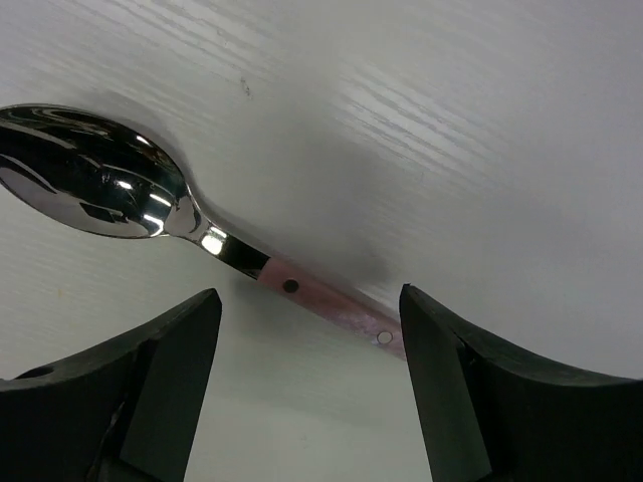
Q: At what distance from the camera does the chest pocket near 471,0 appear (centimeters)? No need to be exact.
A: I can't see the chest pocket here.
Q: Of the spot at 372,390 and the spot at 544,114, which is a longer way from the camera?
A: I think the spot at 372,390.
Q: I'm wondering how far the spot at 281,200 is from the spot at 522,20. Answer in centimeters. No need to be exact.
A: Just about 11 cm.
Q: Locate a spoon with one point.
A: 95,186
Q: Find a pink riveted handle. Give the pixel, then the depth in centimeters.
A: 322,301, 16 cm
